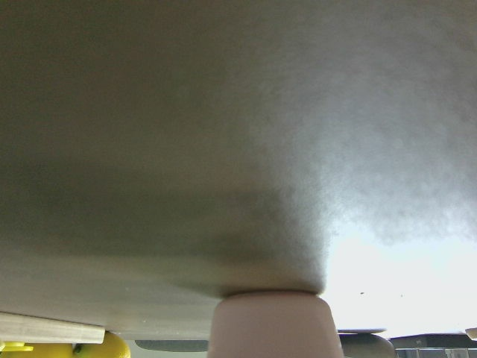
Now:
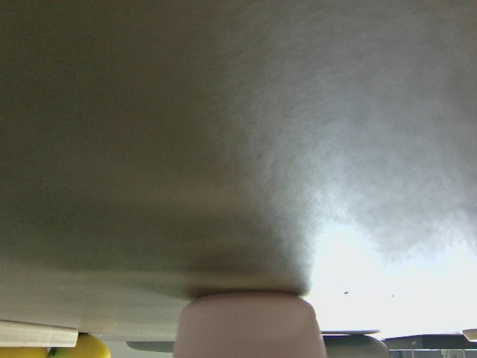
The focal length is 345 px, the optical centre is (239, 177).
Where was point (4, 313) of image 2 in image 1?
[52, 311]
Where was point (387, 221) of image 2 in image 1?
[402, 241]
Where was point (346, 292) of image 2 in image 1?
[362, 293]
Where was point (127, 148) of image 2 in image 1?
[245, 204]
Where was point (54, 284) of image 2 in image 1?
[122, 285]
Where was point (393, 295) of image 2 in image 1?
[401, 295]
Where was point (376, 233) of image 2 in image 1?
[393, 249]
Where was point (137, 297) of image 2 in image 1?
[182, 297]
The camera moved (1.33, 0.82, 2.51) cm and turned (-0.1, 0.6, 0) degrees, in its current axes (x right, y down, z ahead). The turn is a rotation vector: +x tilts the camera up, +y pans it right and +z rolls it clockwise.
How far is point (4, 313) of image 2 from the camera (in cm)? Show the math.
Match in image 1: (52, 311)
Lens distortion: small
Without the rotation = (52, 311) rotated by (0.1, -0.6, 0) degrees = (47, 311)
Shift in x = 47 - 4 = 43 px
Pixels from centre = 47 - 239 = -192 px
Depth = (focal length * move right - pixels from centre * move ahead) / shift = (345 * 1.33 - (-192) * 2.51) / 43 = (458.85 - (-481.92)) / 43 = 940.77 / 43 = 21.9 cm
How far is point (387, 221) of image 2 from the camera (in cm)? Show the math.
Match in image 1: (402, 241)
Lens distortion: small
Without the rotation = (402, 241) rotated by (0.1, -0.6, 0) degrees = (398, 240)
Shift in y = 240 - 221 = 19 px
Pixels from centre = 240 - 177 = 63 px
Depth = (focal length * move down - pixels from centre * move ahead) / shift = (345 * 0.82 - 63 * 2.51) / 19 = (282.9 - 158.13) / 19 = 124.77 / 19 = 6.6 cm
